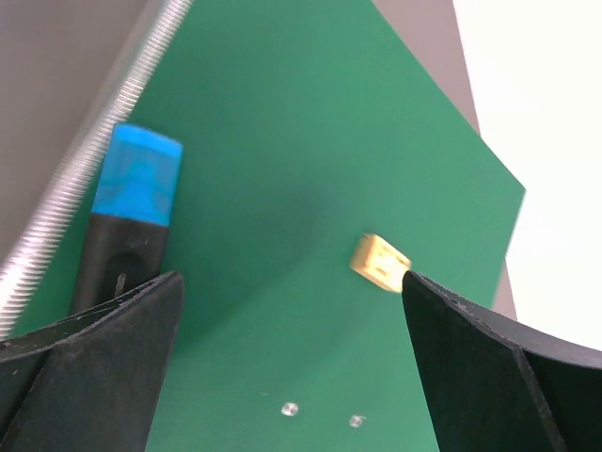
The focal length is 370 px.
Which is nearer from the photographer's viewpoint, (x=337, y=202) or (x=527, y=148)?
(x=337, y=202)

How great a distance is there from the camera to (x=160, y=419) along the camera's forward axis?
0.487ft

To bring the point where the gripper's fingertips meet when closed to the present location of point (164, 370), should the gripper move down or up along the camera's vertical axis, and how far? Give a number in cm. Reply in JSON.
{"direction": "down", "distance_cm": 3.0}

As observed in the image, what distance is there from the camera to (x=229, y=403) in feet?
0.548

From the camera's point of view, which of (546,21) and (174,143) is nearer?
(174,143)

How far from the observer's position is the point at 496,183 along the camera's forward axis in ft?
0.986

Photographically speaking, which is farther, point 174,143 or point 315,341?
point 315,341

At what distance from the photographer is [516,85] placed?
346 mm

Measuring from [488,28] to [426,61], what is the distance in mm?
72

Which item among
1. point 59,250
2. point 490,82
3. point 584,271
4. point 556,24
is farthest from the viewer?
point 584,271

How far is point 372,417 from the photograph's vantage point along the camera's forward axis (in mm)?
226

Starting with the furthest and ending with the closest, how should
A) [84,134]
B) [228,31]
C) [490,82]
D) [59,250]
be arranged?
[490,82] → [84,134] → [228,31] → [59,250]

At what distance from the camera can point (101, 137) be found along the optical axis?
13.1 cm

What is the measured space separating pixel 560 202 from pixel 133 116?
0.410 meters

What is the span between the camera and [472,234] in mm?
285

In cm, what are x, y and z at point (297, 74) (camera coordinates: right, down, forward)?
(-0.2, -7.5, 17.9)

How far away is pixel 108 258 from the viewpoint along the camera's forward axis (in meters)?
0.124

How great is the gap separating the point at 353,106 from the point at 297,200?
64 mm

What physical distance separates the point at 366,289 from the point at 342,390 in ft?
0.193

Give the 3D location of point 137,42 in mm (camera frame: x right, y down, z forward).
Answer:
(-85, -97, 190)

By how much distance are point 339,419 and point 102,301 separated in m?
0.150

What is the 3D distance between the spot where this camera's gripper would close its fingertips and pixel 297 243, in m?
0.040

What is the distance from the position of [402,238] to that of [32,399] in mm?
206

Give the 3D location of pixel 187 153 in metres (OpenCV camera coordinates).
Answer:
(-0.046, -0.031, 0.150)

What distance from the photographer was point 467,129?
272 millimetres

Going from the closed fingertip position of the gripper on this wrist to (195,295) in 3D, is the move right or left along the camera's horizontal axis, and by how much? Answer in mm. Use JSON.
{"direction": "left", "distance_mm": 41}

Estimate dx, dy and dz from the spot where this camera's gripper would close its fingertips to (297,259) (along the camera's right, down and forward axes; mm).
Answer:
(2, -5, 38)
